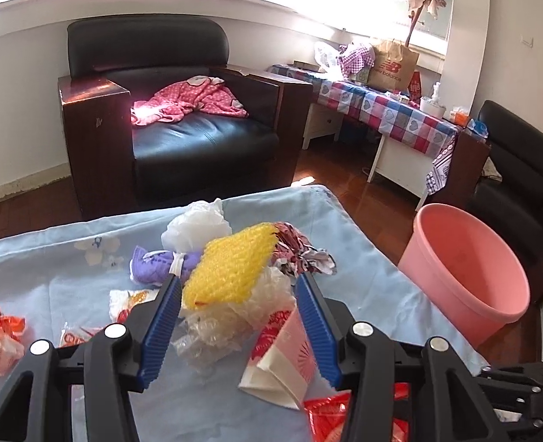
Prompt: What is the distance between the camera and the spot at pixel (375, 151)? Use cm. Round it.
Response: 192

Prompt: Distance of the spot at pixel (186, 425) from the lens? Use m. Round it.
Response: 0.14

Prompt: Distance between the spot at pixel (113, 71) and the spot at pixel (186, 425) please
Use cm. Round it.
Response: 116

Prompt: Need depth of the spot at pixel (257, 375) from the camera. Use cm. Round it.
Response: 17

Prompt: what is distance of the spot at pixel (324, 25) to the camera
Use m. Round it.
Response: 1.68

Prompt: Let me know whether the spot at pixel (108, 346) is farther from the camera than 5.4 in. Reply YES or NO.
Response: NO

